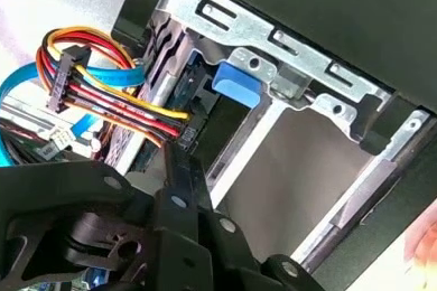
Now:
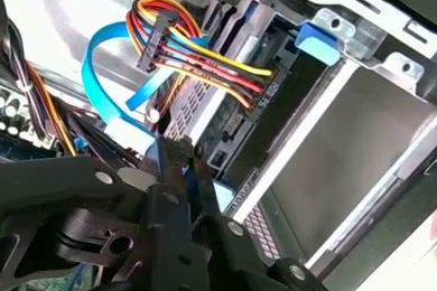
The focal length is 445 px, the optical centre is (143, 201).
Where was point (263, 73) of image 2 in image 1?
[180, 116]
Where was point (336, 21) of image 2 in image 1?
[255, 61]
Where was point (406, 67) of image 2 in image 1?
[337, 109]
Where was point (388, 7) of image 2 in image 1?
[306, 48]
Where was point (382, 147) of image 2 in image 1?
[328, 184]
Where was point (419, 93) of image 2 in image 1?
[354, 136]
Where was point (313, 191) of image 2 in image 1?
[265, 224]
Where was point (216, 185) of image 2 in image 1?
hidden
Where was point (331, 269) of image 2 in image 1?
out of view
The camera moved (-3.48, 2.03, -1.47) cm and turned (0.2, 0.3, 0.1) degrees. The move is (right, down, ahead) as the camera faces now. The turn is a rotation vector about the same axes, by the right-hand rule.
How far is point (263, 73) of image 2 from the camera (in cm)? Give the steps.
Match in image 1: (180, 116)
Lens distortion: small
Corrected for the turn = (180, 116) rotated by (-0.2, -0.3, -0.1) degrees = (177, 118)
Disparity in x = 177 - 263 = -86 px
Pixels from centre = 177 - 143 = 34 px
Depth = (focal length * move right - pixels from centre * move ahead) / disparity = (445 * (-3.48) - 34 * (-1.47)) / (-86) = (-1548.6 - (-49.98)) / (-86) = -1498.62 / (-86) = 17.4 cm
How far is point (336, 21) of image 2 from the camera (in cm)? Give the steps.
Match in image 1: (255, 61)
Lens distortion: small
Corrected for the turn = (255, 61) rotated by (-0.2, -0.3, -0.1) degrees = (252, 63)
Disparity in x = 252 - 336 = -84 px
Pixels from centre = 252 - 143 = 109 px
Depth = (focal length * move right - pixels from centre * move ahead) / disparity = (445 * (-3.48) - 109 * (-1.47)) / (-84) = (-1548.6 - (-160.23)) / (-84) = -1388.37 / (-84) = 16.5 cm
